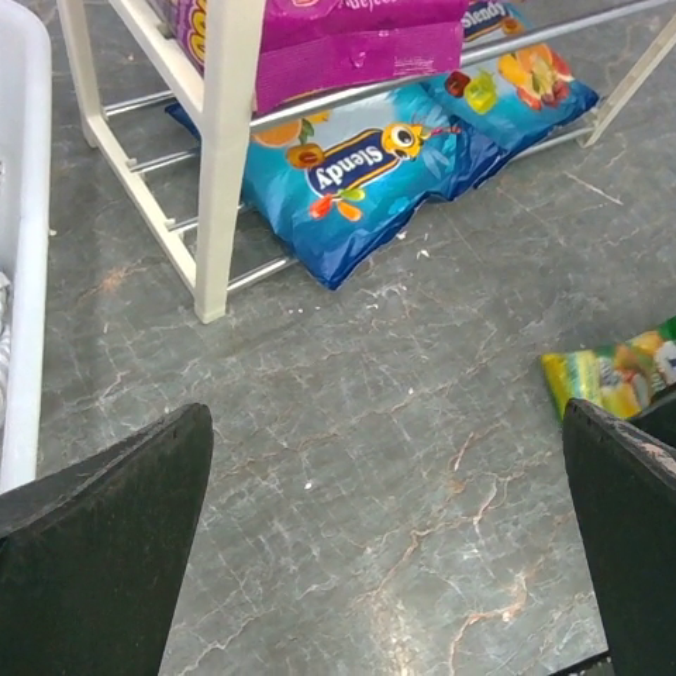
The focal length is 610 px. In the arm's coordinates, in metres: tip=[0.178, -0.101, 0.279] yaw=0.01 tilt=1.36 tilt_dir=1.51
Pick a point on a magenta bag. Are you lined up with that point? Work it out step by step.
Magenta bag: at (340, 42)
Where the gripper would land, going straight down: (267, 557)
Error right in the image ~ -0.006 m (as if seen from straight overhead; perspective puts the point's pixel right of the landing spot)
Error up in the image ~ 0.198 m
Image right, in the arm's axes = (cos(yaw), sin(yaw)) = (cos(0.01), sin(0.01)) = (1.000, 0.010)
Image up, in the arm's axes = (-sin(yaw), cos(yaw)) = (-0.010, 1.000)
Move = error right * image right + error up * image up = -0.006 * (1.000, 0.010) + 0.198 * (-0.010, 1.000) = (-0.008, 0.198) m
New position = tip + move = (0.178, -0.101) + (-0.008, 0.198) = (0.170, 0.097) m
Distance to move = sqrt((-0.008)**2 + 0.198**2) = 0.198 m
Lined up (within 0.02 m)? 0.198 >= 0.02, so no
